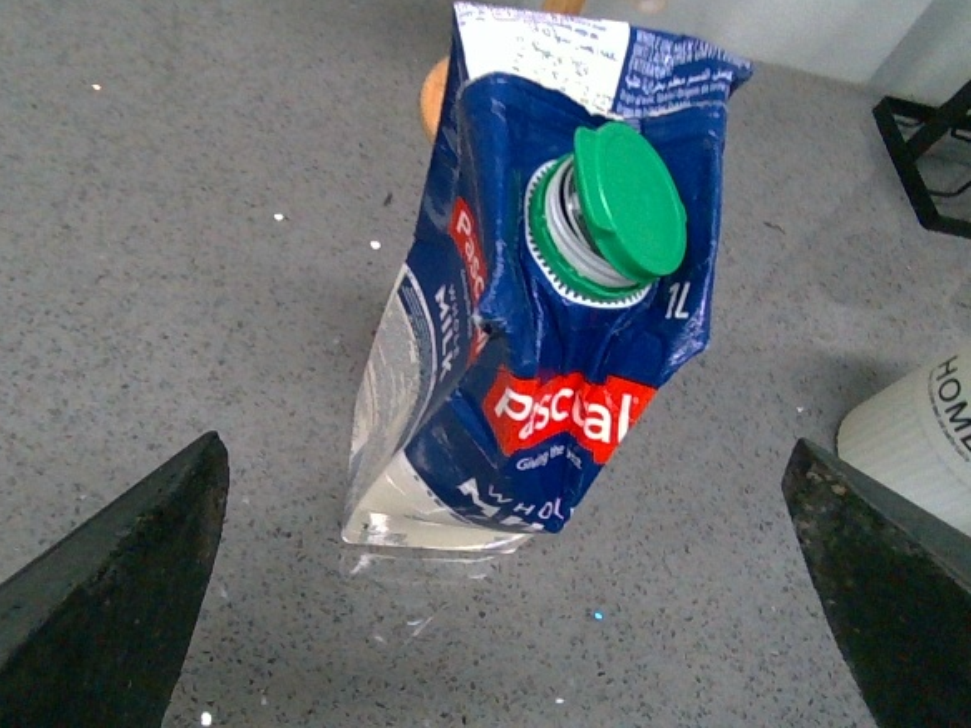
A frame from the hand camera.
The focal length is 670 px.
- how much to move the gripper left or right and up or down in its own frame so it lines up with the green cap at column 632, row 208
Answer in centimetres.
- Right by 2.5 cm, up by 2.8 cm
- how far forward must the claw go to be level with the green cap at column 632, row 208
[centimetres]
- 3.6 cm
